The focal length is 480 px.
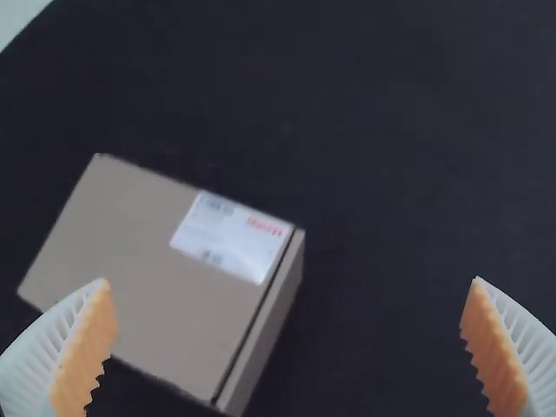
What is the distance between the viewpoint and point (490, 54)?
52.1cm

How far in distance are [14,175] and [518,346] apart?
522mm

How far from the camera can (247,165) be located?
1.489 feet

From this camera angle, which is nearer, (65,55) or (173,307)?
(173,307)

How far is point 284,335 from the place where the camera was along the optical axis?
381mm

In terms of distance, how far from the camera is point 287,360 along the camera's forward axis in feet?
1.218

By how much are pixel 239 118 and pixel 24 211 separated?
0.253 m

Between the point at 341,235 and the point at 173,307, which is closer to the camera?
the point at 173,307

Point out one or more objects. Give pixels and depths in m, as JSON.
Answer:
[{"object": "white label", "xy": [229, 236], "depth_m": 0.317}]

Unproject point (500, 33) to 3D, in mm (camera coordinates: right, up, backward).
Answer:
(294, 253, -541)

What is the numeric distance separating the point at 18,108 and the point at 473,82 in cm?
56.4

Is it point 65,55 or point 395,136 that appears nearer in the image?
point 395,136

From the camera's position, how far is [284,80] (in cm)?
50.1

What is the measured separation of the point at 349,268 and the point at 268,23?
0.325m

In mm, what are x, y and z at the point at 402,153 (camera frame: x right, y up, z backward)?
(116, 64, -456)

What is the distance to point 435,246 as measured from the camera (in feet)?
1.352

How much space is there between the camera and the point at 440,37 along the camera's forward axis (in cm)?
53.2

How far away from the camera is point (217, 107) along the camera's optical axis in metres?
0.488
